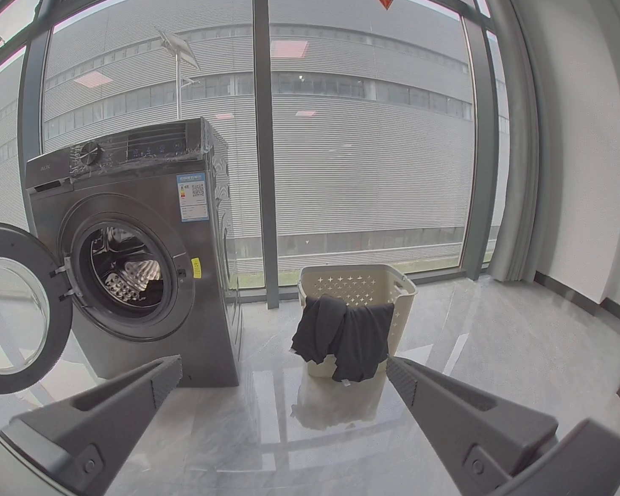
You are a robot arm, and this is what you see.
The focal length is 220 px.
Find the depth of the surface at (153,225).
Approximately 17.9 inches.
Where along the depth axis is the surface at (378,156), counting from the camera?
Approximately 47.0 inches.
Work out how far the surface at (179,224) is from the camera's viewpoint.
Approximately 18.3 inches.
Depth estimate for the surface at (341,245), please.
Approximately 51.9 inches.
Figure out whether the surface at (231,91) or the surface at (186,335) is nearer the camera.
The surface at (186,335).
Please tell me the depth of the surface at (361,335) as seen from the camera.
Approximately 24.9 inches.
